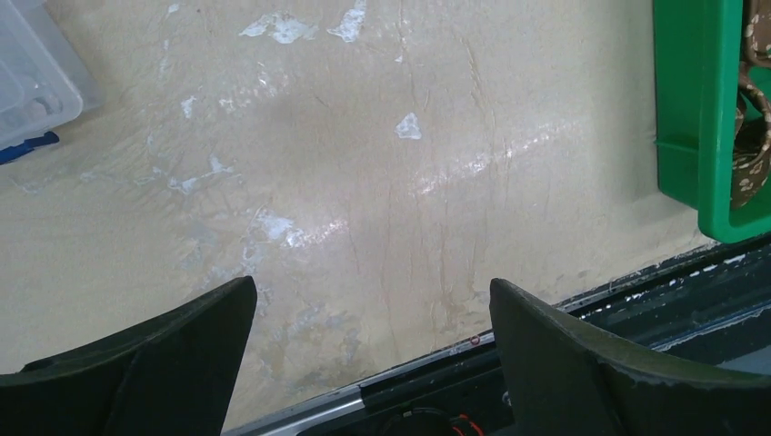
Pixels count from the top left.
<question>From the camera, how far is the green compartment organizer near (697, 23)? (in cm) Round it. Digits only.</question>
<answer>22</answer>
<question>Is the green compartment organizer further left than the gripper is? Reply YES or NO.</question>
<answer>NO</answer>
